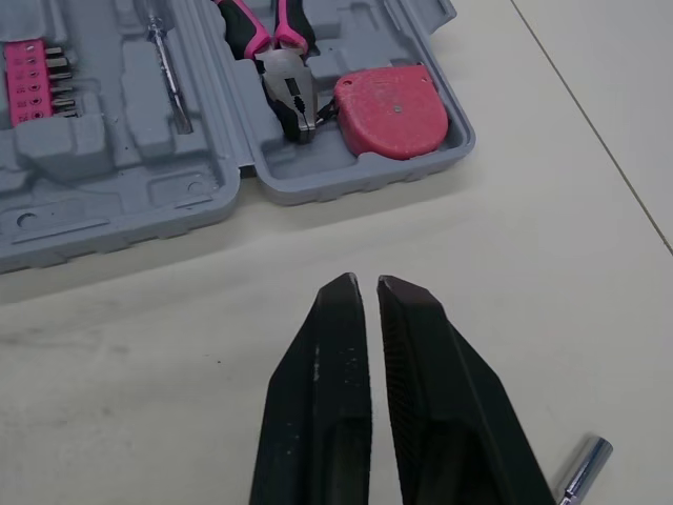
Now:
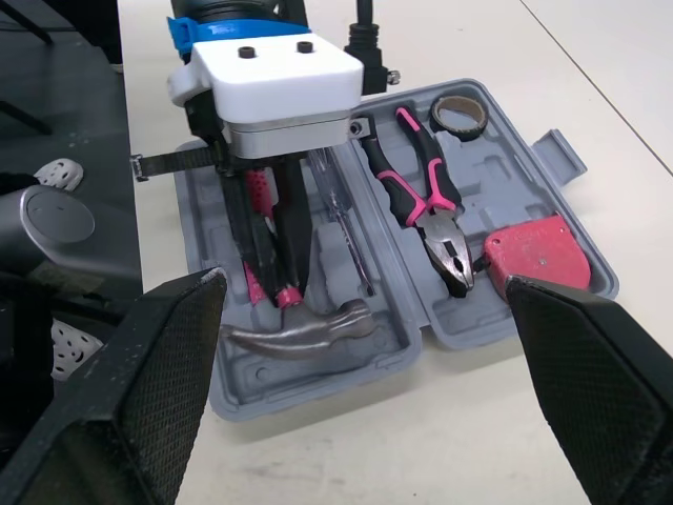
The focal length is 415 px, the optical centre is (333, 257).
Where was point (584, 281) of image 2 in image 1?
[439, 134]
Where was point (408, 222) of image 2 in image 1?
[245, 54]
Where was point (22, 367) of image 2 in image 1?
out of view
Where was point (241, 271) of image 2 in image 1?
[4, 90]
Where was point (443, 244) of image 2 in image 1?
[284, 81]
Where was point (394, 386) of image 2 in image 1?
[209, 241]
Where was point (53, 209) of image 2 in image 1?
out of view
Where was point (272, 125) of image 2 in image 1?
out of view
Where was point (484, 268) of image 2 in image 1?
[333, 116]
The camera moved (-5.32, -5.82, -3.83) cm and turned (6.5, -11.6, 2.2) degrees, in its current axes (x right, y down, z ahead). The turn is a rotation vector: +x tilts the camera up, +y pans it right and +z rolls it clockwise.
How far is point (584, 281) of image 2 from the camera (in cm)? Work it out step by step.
In image 1: (439, 134)
Lens distortion: small
With the camera's turn undone = (439, 134) rotated by (-6.5, 11.6, -2.2) degrees = (526, 171)
Parallax in y = 171 - 281 = -110 px
Pixels from centre = 171 - 257 = -86 px
Depth = (focal length · move down - pixels from centre · move ahead) / parallax = (415 · (-5.82) - (-86) · (-3.83)) / (-110) = (-2415.3 - 329.38) / (-110) = -2744.68 / (-110) = 25.0 cm
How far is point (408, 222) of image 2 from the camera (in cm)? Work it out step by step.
In image 1: (245, 54)
Lens distortion: small
With the camera's turn undone = (245, 54) rotated by (-6.5, 11.6, -2.2) degrees = (326, 115)
Parallax in y = 115 - 222 = -107 px
Pixels from centre = 115 - 257 = -142 px
Depth = (focal length · move down - pixels from centre · move ahead) / parallax = (415 · (-5.82) - (-142) · (-3.83)) / (-107) = (-2415.3 - 543.86) / (-107) = -2959.16 / (-107) = 27.7 cm
